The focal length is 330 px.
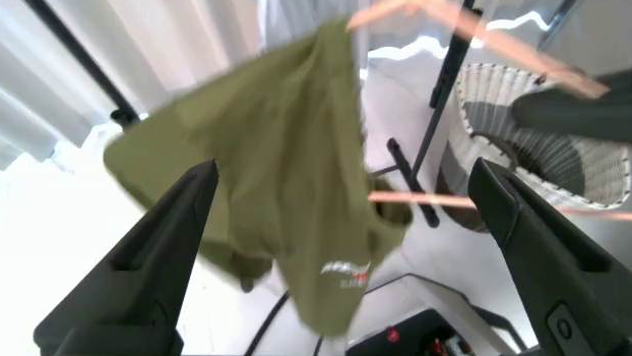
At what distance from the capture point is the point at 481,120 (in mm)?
1170

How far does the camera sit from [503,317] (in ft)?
3.39

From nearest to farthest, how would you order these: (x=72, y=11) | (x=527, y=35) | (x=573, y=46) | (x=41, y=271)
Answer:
(x=72, y=11), (x=41, y=271), (x=573, y=46), (x=527, y=35)

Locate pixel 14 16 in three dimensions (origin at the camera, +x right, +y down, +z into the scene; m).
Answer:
(-0.946, -0.507, 1.037)

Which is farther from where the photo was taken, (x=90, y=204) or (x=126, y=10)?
(x=90, y=204)

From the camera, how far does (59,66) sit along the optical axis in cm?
121.3

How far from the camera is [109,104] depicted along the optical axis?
142.5 centimetres

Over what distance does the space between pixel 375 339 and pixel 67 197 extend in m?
1.35

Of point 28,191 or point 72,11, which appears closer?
point 72,11

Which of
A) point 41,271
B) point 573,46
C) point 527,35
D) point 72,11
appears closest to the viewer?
point 72,11

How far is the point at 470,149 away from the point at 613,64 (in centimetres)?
94.0

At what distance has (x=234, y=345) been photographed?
1082 mm

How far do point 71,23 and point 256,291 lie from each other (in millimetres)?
1095

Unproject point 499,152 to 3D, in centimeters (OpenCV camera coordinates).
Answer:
(46.6, -6.6, 83.7)

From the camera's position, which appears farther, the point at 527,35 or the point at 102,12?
the point at 527,35

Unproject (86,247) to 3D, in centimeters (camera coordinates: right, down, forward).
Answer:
(-88.9, 27.1, 127.8)

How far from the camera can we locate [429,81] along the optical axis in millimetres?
1562

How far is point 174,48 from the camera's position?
1311 mm

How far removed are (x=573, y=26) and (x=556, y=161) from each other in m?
0.78

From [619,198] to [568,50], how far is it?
100.7 centimetres

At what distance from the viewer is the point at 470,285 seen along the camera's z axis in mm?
1131

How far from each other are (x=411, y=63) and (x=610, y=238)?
107.3 cm

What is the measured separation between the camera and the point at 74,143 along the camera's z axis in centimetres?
147.9
